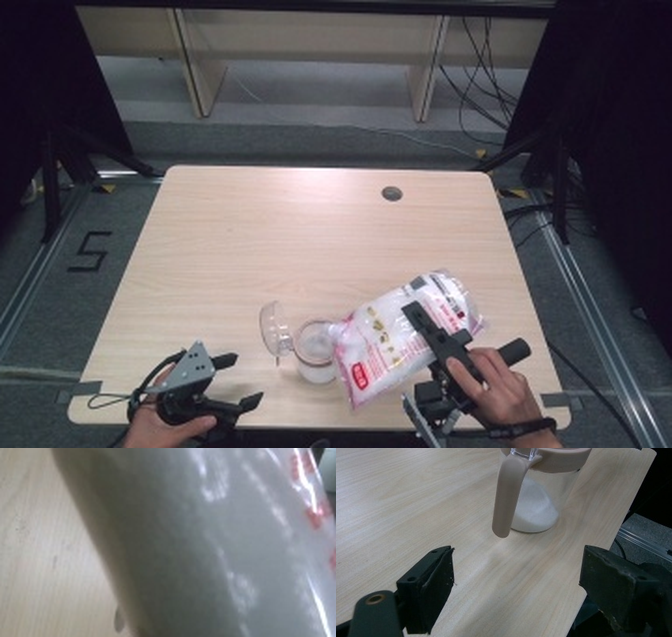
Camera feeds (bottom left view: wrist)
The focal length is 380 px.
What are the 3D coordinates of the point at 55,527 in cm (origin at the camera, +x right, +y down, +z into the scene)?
(-9.5, -1.2, 35.7)

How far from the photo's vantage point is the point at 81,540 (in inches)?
16.01

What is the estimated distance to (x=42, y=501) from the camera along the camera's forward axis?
335mm

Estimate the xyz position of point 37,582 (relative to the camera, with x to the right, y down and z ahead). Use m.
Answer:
(-0.107, 0.034, 0.346)

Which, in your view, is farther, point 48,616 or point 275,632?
point 48,616

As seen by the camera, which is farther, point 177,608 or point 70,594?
point 70,594

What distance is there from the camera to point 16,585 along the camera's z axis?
320 mm

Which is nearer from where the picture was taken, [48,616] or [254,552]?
[254,552]

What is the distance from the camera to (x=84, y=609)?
436mm

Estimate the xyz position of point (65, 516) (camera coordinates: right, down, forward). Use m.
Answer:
(-0.090, -0.022, 0.371)

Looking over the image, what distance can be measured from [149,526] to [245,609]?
19 mm

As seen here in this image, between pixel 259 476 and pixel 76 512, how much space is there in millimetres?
346

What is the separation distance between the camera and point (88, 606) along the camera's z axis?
0.45m

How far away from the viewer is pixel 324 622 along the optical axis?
57mm

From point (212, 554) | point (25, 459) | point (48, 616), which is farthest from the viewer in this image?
point (48, 616)

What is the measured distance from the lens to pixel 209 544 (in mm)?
56

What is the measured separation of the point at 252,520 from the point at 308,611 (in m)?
0.02

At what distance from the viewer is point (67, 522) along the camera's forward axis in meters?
0.37

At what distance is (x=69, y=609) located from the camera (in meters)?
0.40

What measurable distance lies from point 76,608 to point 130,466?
38.0cm

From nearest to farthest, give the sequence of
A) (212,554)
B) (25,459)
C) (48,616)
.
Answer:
(212,554) < (25,459) < (48,616)

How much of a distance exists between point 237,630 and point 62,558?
1.104 feet

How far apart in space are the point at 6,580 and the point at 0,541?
31 mm
